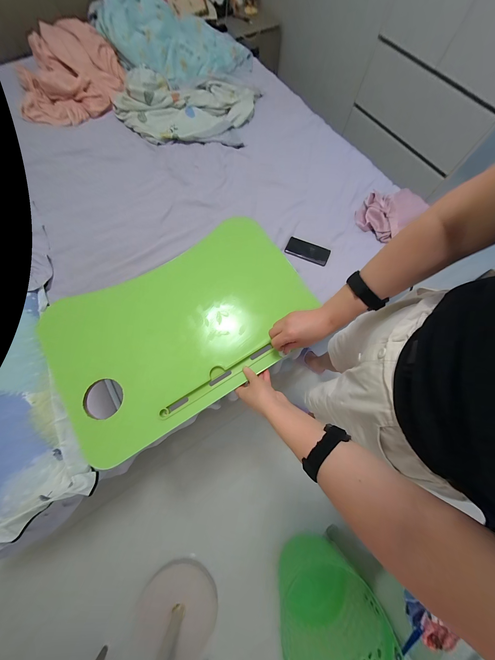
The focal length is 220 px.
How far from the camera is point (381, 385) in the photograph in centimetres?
33.7

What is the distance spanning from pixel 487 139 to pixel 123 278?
6.258 ft

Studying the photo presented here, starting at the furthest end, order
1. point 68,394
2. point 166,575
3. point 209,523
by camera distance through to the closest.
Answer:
1. point 209,523
2. point 166,575
3. point 68,394

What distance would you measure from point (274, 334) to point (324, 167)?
959 millimetres

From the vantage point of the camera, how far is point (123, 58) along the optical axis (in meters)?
1.053

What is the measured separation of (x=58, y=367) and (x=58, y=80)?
4.506 ft

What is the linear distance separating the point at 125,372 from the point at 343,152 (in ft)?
4.071

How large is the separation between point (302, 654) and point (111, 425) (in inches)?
40.30

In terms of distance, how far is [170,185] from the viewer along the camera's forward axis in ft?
2.959

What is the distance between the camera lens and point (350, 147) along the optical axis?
979 mm

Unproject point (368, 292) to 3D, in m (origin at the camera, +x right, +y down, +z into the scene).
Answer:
(0.197, -0.060, 0.349)

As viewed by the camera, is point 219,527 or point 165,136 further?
point 219,527

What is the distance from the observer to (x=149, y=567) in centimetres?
90.2

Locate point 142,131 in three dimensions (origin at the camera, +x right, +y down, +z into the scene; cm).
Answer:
(-47.5, -89.8, 97.5)

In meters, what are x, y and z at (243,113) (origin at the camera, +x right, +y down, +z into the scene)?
(-0.017, -1.015, 1.008)

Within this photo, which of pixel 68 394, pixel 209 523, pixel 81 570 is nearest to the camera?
pixel 68 394

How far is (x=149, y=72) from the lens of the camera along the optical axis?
2.972 ft

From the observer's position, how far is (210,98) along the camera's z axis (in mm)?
959

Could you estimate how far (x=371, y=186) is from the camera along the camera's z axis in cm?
95.0

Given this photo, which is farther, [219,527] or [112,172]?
[219,527]

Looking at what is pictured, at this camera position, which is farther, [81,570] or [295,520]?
[295,520]

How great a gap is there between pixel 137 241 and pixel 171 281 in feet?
1.493

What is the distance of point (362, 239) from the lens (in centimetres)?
84.1
